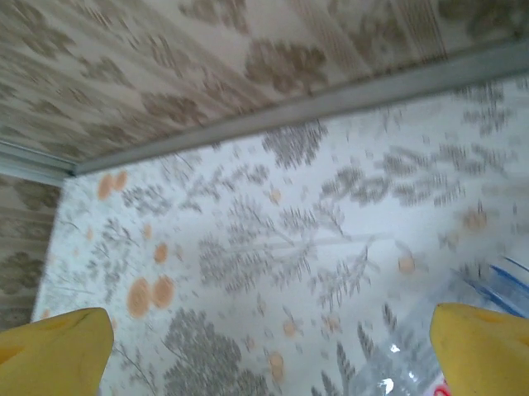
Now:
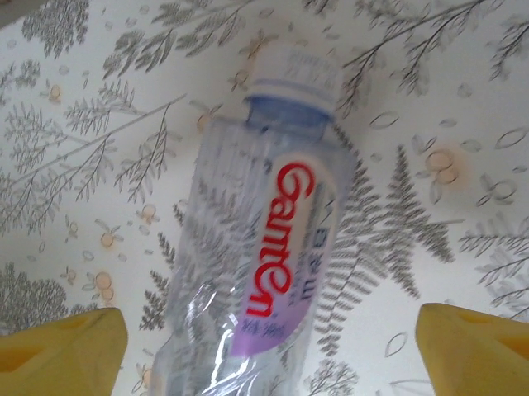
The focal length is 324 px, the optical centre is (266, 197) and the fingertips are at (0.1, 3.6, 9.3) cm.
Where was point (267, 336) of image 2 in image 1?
out of view
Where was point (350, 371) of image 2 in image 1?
out of view
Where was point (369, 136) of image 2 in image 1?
out of view
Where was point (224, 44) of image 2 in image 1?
[440, 204]
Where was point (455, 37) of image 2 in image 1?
out of view
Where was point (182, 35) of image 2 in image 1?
[400, 186]
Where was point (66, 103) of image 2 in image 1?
[282, 207]
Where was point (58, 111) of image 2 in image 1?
[275, 211]
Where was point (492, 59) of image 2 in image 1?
out of view
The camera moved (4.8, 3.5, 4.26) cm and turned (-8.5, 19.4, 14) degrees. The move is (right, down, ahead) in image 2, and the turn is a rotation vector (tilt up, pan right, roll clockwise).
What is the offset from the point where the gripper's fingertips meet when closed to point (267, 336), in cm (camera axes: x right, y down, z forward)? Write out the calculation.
Match in image 1: out of view, so can't triangulate
Depth ≈ 11.8 cm
Right of the camera = (x − centre x) × depth / focal length = (267 − 266) × 11.8 / 324 = 0.0 cm
Down from the camera = (y − centre y) × depth / focal length = (336 − 197) × 11.8 / 324 = 5.1 cm
From the fingertips = (right, down, depth) − fingertips = (0.0, 5.1, 11.8) − (0.1, 3.6, 9.3) = (-0.1, 1.5, 2.5) cm
Between the fingers? no
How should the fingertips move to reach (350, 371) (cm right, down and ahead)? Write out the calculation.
Match in image 1: out of view, so can't triangulate
Depth ≈ 13.8 cm
Right of the camera = (x − centre x) × depth / focal length = (350 − 266) × 13.8 / 324 = 3.6 cm
Down from the camera = (y − centre y) × depth / focal length = (371 − 197) × 13.8 / 324 = 7.4 cm
From the fingertips = (right, down, depth) − fingertips = (3.6, 7.4, 13.8) − (0.1, 3.6, 9.3) = (3.5, 3.8, 4.5) cm
Between the fingers? no
